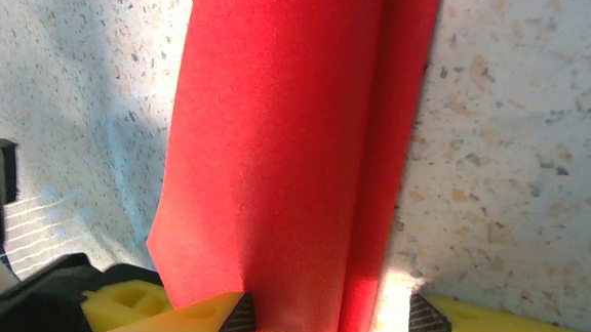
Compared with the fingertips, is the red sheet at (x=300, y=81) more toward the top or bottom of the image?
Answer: Top.
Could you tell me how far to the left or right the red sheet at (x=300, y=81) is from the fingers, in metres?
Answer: Left 0.008 m.
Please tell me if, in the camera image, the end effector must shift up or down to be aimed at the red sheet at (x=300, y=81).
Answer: Up.
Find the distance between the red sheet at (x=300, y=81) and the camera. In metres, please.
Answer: 0.082 m.
